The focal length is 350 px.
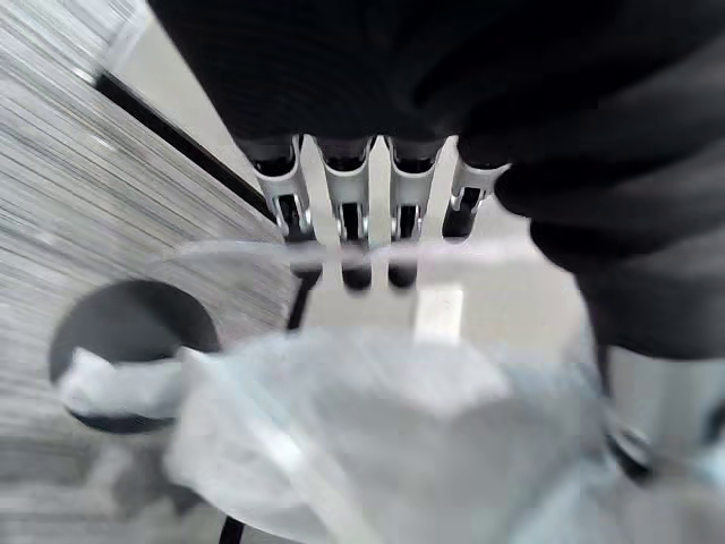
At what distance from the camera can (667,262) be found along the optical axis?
0.316 feet

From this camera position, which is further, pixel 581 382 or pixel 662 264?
pixel 581 382

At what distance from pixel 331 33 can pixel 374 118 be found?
0.062 ft

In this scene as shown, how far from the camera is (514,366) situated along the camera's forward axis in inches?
8.77

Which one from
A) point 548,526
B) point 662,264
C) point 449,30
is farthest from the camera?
point 548,526

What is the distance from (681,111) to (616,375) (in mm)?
113

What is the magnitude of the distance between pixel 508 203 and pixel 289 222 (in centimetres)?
11.0

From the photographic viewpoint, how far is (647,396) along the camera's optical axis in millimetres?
135

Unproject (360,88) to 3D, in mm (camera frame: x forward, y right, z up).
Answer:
(71, -2, 41)

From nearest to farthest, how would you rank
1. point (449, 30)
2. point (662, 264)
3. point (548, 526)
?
point (449, 30) < point (662, 264) < point (548, 526)

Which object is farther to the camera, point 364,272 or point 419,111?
point 364,272

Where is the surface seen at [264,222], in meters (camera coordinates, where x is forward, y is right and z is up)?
(0.666, -0.199, 0.131)

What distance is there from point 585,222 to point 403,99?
2.22 inches

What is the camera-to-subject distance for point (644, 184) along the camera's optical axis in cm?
6.9

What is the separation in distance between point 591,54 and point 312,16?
4.5 cm

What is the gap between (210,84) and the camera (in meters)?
0.076

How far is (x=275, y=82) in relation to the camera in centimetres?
7.3

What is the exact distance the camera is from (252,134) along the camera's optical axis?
8.9 centimetres

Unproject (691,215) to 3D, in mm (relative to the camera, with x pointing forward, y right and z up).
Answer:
(80, 73, 17)

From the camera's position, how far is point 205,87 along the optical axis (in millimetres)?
77

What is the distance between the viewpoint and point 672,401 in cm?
13.1

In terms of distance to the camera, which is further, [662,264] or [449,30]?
[662,264]

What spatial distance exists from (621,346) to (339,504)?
0.180m
